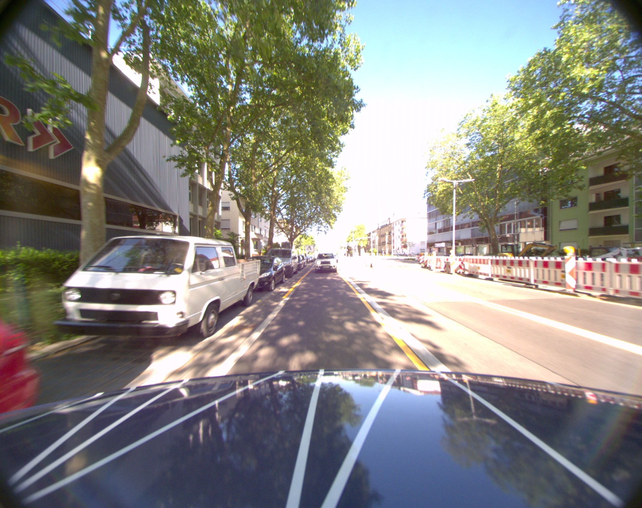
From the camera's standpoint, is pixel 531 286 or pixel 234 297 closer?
pixel 234 297

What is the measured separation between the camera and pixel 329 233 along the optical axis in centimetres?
4105

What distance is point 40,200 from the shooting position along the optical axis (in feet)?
31.6

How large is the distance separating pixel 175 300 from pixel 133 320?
1.90 feet

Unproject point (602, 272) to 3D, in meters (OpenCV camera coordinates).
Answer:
(7.87, 0.46, 6.32)

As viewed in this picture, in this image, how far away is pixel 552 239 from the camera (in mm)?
30070

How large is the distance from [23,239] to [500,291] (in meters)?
19.0

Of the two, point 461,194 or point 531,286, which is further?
point 461,194

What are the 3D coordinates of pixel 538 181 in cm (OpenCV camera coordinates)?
(2609, -895, 2719)

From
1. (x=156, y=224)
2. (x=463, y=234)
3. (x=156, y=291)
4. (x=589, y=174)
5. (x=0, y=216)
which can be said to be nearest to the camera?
(x=156, y=291)

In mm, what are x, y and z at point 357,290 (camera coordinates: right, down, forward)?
(1508, 1459, 9798)

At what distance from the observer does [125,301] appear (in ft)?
10.3

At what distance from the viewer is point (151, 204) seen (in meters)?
16.0

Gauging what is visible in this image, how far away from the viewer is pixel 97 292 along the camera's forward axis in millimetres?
3199

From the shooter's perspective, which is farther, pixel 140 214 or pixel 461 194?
pixel 461 194

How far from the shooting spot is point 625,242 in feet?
77.6

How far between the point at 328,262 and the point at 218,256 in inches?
557

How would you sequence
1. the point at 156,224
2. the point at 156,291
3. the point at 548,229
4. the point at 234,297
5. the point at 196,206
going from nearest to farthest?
the point at 156,291 < the point at 234,297 < the point at 156,224 < the point at 196,206 < the point at 548,229

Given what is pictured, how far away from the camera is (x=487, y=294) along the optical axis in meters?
8.03

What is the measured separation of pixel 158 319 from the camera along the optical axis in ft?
10.5

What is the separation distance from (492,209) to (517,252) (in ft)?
38.9

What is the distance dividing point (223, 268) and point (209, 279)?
83 cm

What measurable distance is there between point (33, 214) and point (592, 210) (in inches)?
1766
